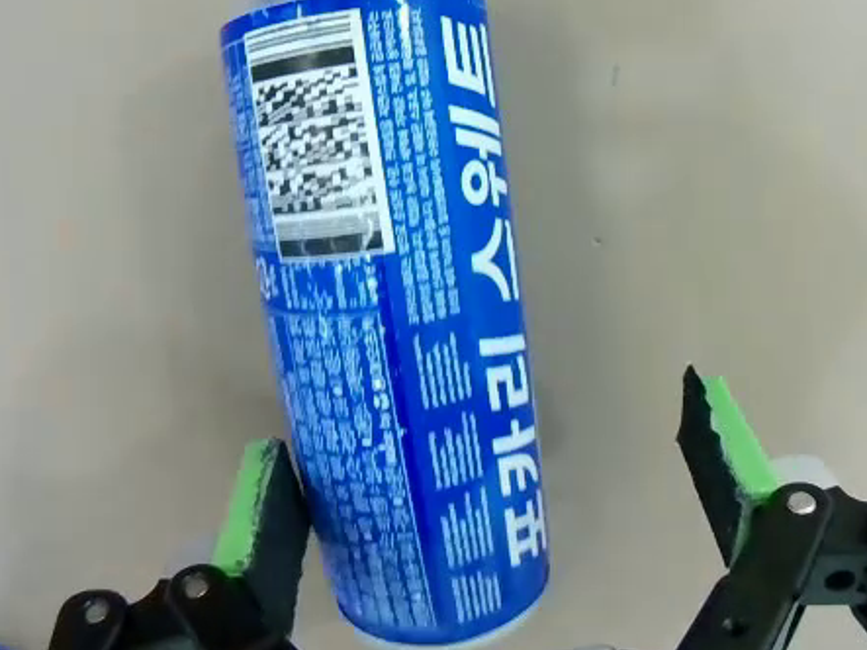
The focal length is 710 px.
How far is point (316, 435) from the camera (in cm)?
12.8
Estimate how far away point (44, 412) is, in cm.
18.0
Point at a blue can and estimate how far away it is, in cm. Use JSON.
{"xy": [359, 73], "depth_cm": 11.5}
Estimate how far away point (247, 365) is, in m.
0.18
